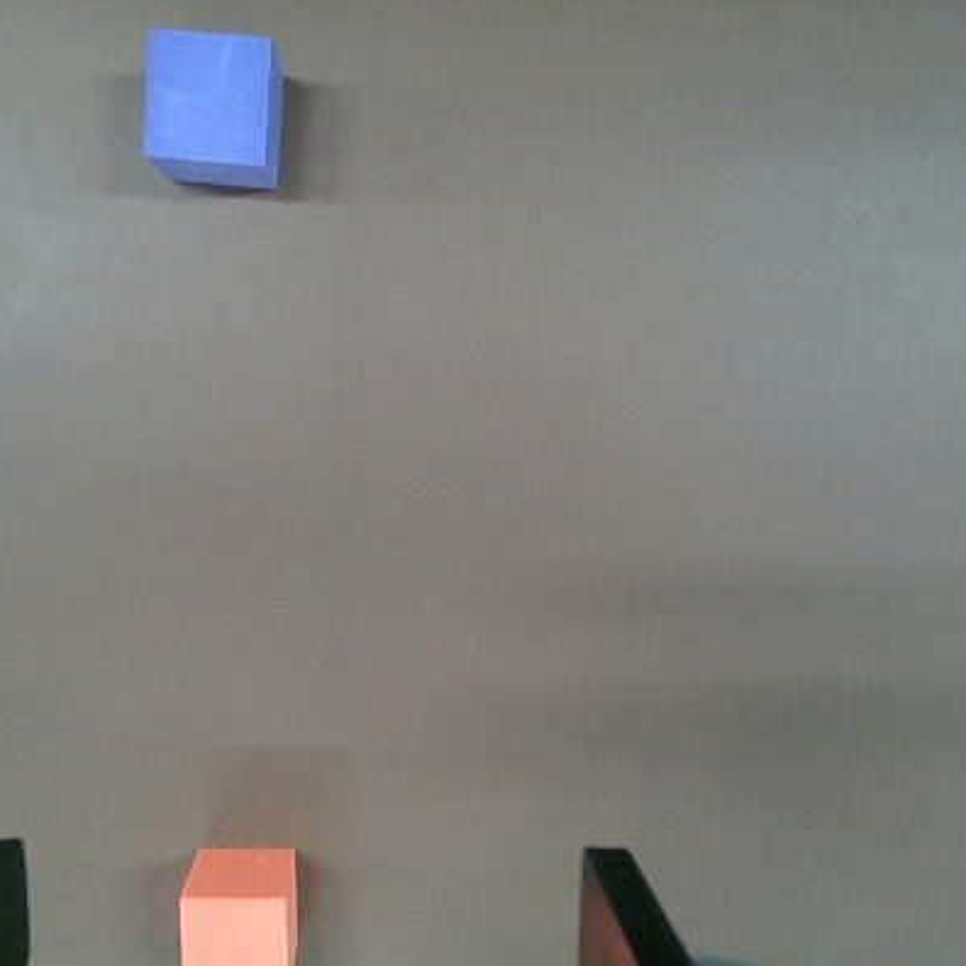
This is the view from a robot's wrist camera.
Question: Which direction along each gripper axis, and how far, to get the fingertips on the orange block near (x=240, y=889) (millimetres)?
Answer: Left by 63 mm / down by 194 mm / forward by 357 mm.

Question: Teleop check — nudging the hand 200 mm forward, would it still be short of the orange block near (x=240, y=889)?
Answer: Yes.

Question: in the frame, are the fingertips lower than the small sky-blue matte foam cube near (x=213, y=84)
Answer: Yes.

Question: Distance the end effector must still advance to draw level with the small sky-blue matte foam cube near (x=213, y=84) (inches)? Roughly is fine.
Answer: 13 in.

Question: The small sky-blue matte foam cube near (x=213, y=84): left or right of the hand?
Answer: Left.

